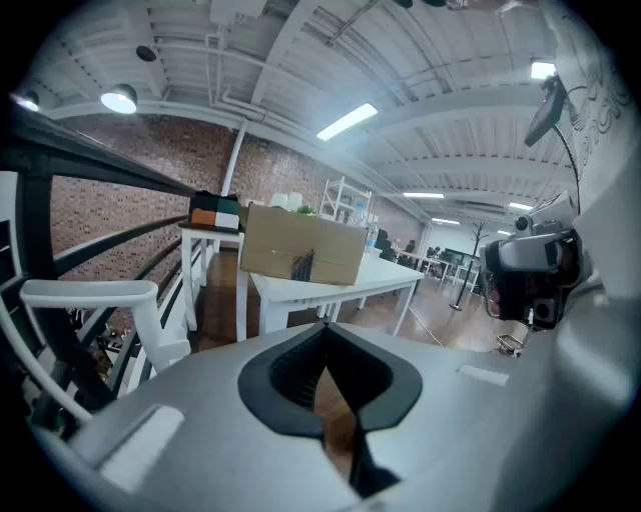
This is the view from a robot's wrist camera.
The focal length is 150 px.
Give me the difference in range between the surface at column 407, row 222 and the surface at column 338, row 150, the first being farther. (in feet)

6 feet

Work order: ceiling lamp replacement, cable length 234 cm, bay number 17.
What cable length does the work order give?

234 cm

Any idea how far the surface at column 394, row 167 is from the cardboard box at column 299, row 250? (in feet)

15 feet

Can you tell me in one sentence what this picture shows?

A fisheye view past a dark gripper shows a large room with white tables, a cardboard box, a brick wall, and a white ceiling with bright lights.

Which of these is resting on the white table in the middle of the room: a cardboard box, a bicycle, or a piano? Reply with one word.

Box

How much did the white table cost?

The photo can't tell me that.

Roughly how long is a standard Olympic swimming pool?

50 metres

